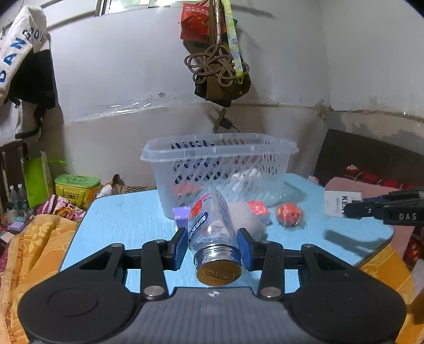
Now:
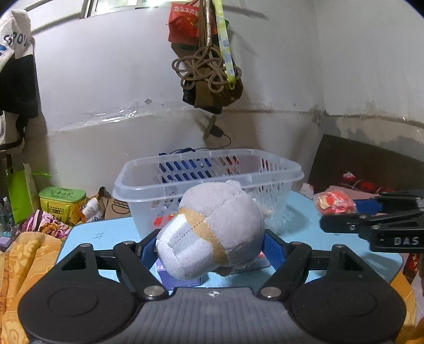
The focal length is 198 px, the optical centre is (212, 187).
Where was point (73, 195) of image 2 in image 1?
[88, 182]
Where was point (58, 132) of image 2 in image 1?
[75, 122]
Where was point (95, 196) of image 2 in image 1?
[109, 183]
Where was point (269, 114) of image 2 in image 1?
[276, 109]
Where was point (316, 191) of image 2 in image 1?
[321, 182]
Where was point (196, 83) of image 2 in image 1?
[207, 77]
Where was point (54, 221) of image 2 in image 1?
[69, 205]
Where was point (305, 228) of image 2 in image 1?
[304, 200]
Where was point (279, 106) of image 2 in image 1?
[285, 101]
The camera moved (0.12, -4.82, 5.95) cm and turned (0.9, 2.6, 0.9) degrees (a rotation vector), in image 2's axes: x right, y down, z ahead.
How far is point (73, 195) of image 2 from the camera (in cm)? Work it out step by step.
Same point in image 1: (88, 182)
Lens distortion: too large to triangulate
Depth ≈ 86.0 cm
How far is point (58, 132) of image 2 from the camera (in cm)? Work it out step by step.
Same point in image 1: (75, 122)
Lens distortion: too large to triangulate
Depth ≈ 81.6 cm
